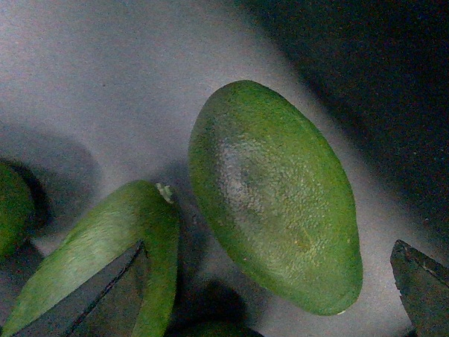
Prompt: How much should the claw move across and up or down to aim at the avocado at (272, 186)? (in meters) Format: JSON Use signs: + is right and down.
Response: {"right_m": 0.002, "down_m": -0.025}

